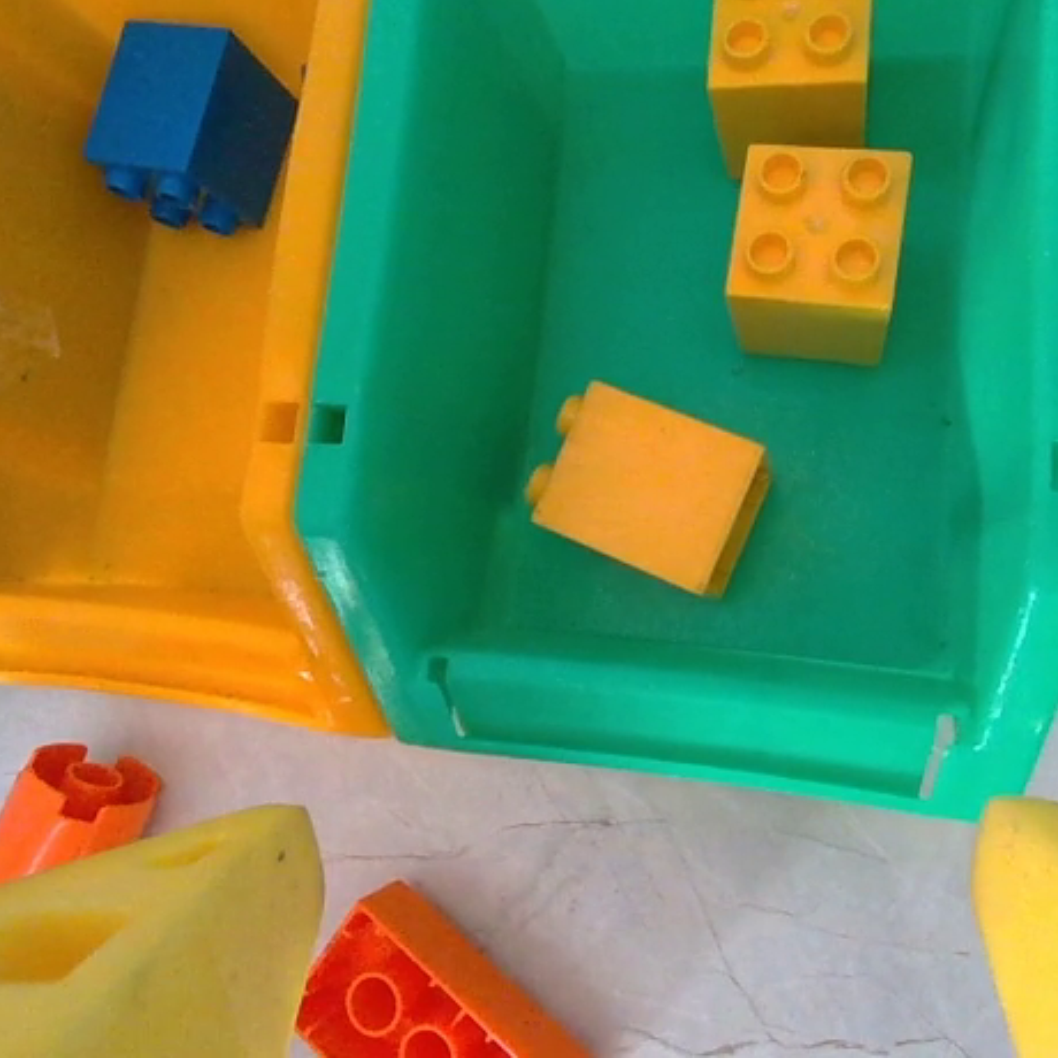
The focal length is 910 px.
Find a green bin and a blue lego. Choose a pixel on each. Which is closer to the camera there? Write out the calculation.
Green bin: at (686, 725), depth: about 16.7 cm
Blue lego: at (192, 120), depth: about 21.8 cm
Comparison: 16.7 < 21.8
Closer to the camera: green bin
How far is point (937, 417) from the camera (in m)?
0.201
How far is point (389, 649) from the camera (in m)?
0.165
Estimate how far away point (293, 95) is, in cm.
24.8
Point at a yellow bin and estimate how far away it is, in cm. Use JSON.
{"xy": [134, 622], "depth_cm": 18.9}
